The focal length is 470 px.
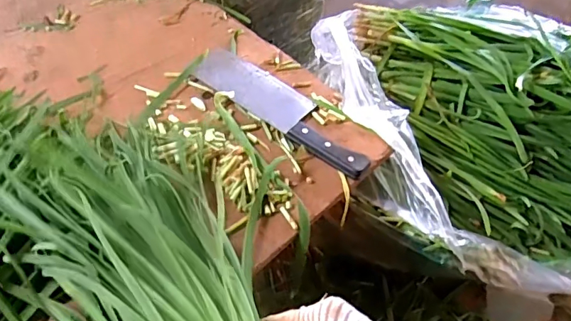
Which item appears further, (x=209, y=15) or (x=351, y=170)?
(x=209, y=15)

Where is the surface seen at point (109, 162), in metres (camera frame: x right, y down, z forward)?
(-0.185, 0.002, 0.493)

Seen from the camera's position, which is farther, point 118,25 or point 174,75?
point 118,25

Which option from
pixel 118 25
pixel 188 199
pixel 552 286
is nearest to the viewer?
pixel 188 199

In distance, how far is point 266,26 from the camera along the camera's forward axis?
2.740 ft

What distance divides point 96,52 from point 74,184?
270 mm

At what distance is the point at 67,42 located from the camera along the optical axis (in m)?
0.67

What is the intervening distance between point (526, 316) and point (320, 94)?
45.6cm

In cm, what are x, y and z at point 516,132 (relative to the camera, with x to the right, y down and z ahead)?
(31.6, -3.8, 64.4)

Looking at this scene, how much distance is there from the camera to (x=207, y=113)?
0.58m

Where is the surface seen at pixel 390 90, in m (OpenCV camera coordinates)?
(0.153, -0.102, 0.689)

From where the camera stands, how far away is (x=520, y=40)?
0.73 metres

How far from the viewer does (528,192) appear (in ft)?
2.10

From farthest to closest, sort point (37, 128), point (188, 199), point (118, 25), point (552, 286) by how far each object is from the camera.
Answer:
point (118, 25)
point (552, 286)
point (37, 128)
point (188, 199)

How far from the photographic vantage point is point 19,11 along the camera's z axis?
127.8 cm

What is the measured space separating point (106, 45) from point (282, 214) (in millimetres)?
375

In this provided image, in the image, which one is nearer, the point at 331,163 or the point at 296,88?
the point at 331,163

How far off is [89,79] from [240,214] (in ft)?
0.97

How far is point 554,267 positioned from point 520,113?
208 millimetres

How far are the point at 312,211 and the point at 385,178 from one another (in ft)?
0.42

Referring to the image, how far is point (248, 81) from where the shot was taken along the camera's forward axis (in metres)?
0.61

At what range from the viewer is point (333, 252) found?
0.81 meters

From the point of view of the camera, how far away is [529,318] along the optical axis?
70.6 centimetres
